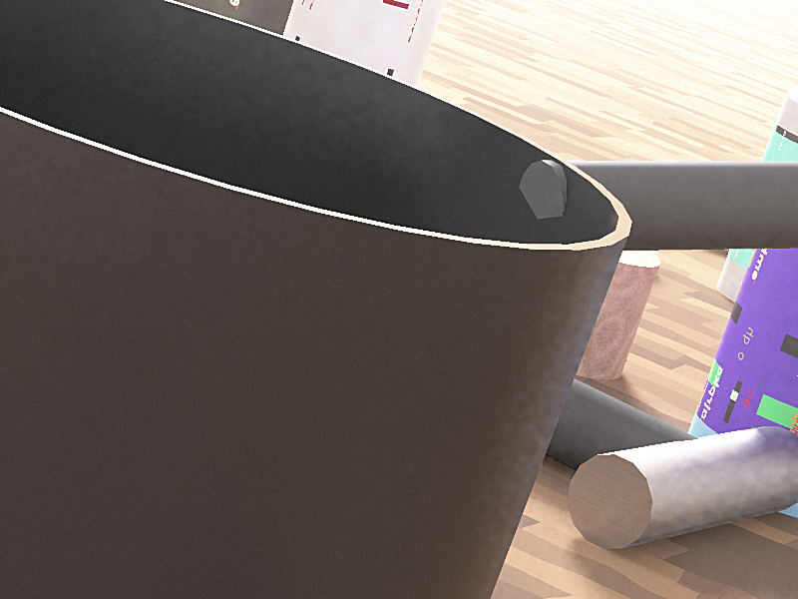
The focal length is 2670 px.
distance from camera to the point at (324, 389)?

Depth: 50.9 cm.

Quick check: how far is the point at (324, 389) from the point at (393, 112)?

approx 17.6 cm

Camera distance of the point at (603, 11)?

Roughly 207.4 cm.

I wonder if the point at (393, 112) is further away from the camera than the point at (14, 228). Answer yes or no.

Yes

